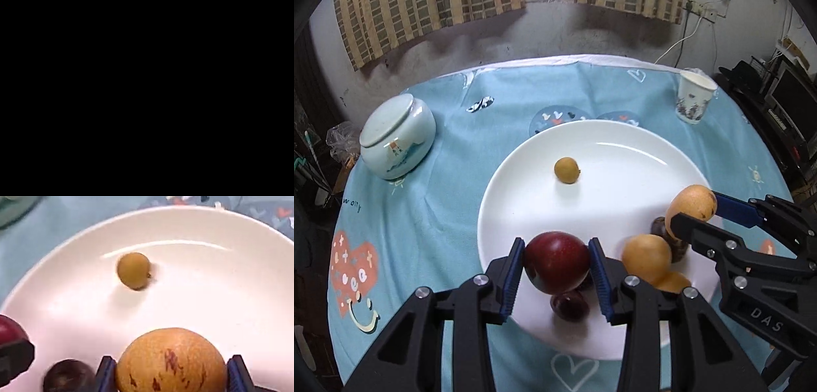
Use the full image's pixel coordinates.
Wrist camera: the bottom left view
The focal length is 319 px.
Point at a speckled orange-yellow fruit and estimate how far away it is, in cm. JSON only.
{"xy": [171, 381], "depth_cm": 10.0}
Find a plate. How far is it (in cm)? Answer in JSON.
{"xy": [281, 308], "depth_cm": 20.9}
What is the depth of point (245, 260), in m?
0.235
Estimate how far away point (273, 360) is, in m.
0.193
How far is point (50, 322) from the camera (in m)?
0.246
